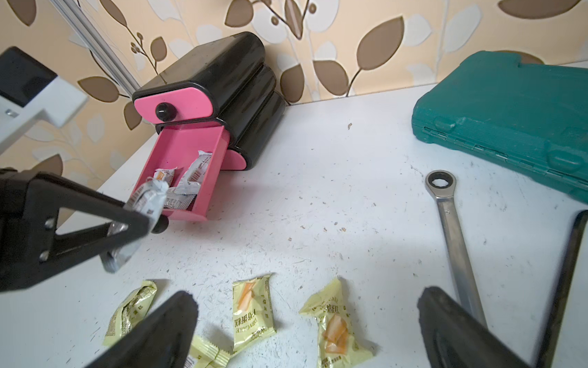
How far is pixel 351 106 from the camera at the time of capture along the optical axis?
20.05 inches

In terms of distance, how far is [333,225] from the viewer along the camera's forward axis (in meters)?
0.332

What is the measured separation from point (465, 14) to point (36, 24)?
0.975m

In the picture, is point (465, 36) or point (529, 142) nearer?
point (529, 142)

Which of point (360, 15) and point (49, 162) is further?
point (49, 162)

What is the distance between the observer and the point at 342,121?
48.4 cm

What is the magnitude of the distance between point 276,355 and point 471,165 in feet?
1.088

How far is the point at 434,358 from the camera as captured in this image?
8.7 centimetres

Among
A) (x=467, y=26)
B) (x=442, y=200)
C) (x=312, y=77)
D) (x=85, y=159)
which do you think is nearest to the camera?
(x=442, y=200)

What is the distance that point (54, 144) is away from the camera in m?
0.644

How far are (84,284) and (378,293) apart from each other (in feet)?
1.624

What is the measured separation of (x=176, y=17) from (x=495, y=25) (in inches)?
25.28

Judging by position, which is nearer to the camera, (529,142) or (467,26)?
(529,142)

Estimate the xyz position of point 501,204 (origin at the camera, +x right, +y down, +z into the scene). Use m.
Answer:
(0.247, 0.022, 0.267)

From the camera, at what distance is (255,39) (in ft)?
1.530

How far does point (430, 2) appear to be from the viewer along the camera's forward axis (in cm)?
37.8

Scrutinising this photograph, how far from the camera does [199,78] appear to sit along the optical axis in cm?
37.1

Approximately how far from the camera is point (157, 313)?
0.088 meters

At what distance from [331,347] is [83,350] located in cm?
35.7

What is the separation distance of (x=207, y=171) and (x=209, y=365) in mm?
239

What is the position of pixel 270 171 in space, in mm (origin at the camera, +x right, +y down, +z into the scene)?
(-45, -25, 461)

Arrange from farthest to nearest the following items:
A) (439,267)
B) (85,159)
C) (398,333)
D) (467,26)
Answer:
(85,159) → (467,26) → (439,267) → (398,333)

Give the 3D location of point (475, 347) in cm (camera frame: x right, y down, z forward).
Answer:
(5.0, 4.2, 6.4)
